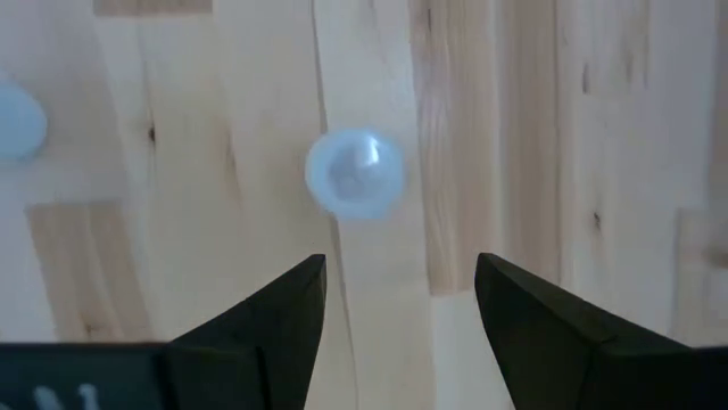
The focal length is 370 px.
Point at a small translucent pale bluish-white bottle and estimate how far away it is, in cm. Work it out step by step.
Pixel: (354, 172)
Endpoints: (305, 176), (402, 170)
Size in pixels = √((402 − 305)² + (176 − 170)²) = 97 px
Physical size ≈ 3.3 cm
Distance = focal length × physical size / size in pixels = 370 × 3.3 / 97 = 12.6 cm
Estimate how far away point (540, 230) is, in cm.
20.5
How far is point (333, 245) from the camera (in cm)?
18.7
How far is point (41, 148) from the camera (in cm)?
15.8
